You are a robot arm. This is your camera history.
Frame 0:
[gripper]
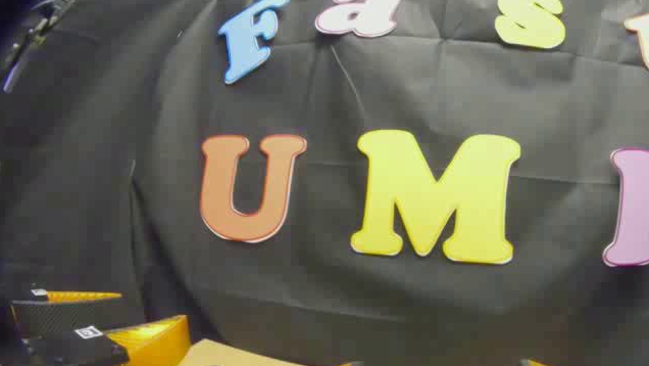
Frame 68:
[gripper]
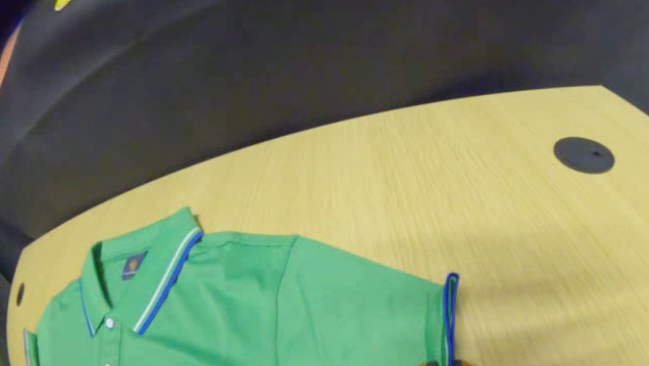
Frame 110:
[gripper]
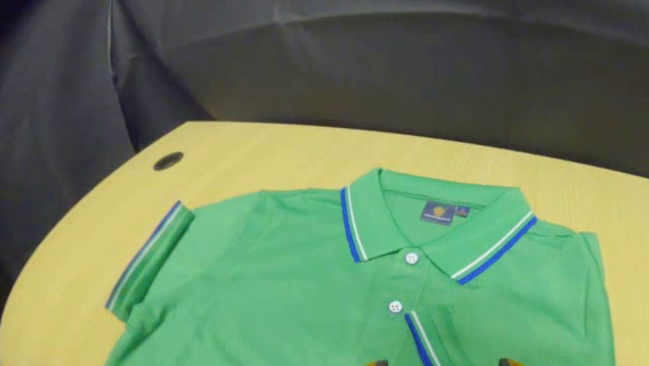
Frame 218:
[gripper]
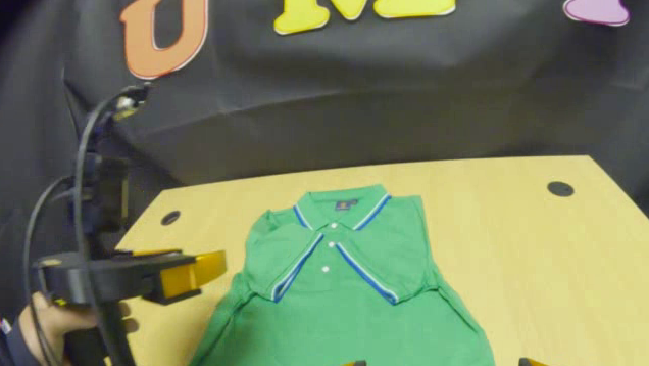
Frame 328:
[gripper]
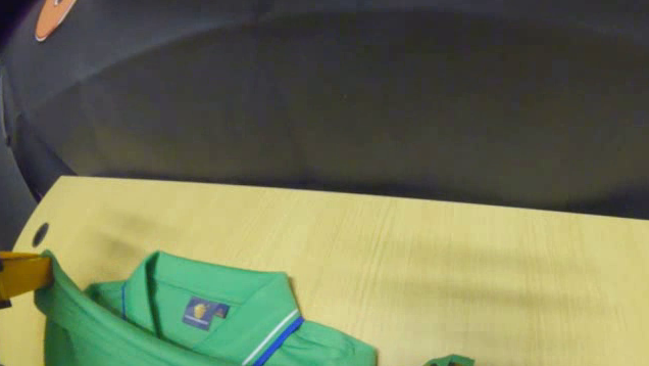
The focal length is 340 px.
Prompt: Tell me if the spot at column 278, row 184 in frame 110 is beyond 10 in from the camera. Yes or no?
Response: Yes.

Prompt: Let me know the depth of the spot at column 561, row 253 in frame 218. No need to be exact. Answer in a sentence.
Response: The scene depth at the spot at column 561, row 253 in frame 218 is 14 in.

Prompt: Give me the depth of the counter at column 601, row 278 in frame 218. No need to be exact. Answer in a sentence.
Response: Along the camera's viewing axis, the counter at column 601, row 278 in frame 218 is 12 in out.

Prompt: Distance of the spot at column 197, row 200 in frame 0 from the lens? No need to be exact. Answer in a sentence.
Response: The distance from the camera to the spot at column 197, row 200 in frame 0 is 35 in.

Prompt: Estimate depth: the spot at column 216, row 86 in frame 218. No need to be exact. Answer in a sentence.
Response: Measured from the camera, the spot at column 216, row 86 in frame 218 is 27 in away.

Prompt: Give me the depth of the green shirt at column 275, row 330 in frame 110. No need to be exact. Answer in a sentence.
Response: From where the picture was taken, the green shirt at column 275, row 330 in frame 110 is about 8 in away.

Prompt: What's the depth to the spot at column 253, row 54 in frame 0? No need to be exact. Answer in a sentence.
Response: The spot at column 253, row 54 in frame 0 sits 37 in from the camera.

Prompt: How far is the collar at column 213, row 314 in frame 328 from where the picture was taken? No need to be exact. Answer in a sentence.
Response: Relative to the camera, the collar at column 213, row 314 in frame 328 sits at a depth of 9 in.

